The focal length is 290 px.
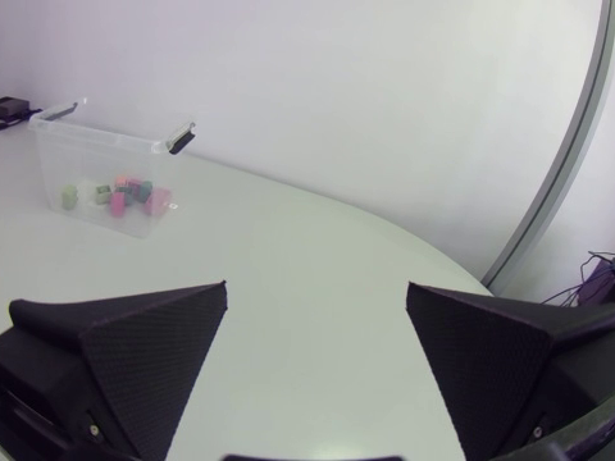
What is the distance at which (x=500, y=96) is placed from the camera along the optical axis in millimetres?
604

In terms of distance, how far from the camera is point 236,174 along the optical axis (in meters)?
0.736

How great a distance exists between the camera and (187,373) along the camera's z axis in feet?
0.242

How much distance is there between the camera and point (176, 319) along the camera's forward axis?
0.069 meters

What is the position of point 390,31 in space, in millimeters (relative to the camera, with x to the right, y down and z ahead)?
(195, -477, 560)

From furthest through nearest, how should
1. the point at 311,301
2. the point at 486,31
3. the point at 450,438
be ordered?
the point at 486,31 → the point at 311,301 → the point at 450,438

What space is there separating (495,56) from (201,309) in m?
0.851

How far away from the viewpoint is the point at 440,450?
26.4 cm

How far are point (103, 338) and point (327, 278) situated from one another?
1.541 feet

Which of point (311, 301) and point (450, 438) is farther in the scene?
point (311, 301)

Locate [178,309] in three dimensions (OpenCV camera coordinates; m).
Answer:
(-0.034, 0.021, 0.070)

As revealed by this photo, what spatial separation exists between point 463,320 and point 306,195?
0.704 metres

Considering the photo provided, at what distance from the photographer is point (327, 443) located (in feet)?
0.846

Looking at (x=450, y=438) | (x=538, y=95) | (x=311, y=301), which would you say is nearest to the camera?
(x=450, y=438)

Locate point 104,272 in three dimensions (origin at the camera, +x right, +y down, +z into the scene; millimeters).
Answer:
(-296, 64, 347)

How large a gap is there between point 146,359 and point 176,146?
1.290 ft

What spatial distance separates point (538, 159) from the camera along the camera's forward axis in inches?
26.63

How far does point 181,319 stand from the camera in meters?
0.072

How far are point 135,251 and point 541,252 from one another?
1.235 metres

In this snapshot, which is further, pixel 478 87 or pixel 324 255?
pixel 478 87

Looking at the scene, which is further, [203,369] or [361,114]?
[361,114]

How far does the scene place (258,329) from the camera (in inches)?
14.57

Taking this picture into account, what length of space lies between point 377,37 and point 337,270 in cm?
54.8
